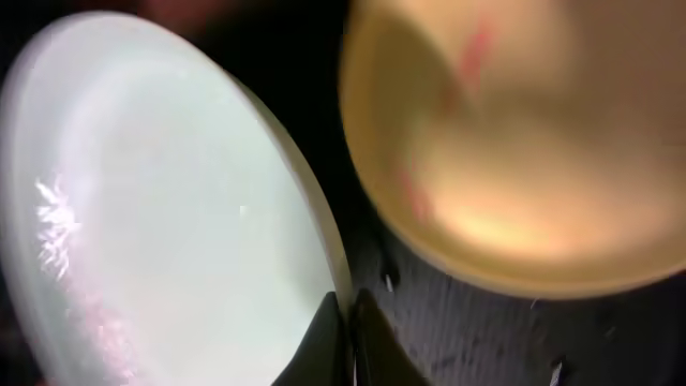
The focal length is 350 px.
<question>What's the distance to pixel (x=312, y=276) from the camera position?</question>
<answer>~4.3 in.</answer>
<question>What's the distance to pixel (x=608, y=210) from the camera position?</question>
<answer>~6.7 in.</answer>
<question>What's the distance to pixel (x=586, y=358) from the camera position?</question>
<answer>~7.2 in.</answer>
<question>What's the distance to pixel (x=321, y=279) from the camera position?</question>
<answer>~4.3 in.</answer>
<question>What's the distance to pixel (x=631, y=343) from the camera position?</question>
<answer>~7.0 in.</answer>
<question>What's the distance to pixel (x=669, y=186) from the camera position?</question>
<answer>~6.3 in.</answer>
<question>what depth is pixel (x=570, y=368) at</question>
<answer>~7.2 in.</answer>
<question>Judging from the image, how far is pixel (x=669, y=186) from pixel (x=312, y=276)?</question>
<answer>~6.8 in.</answer>
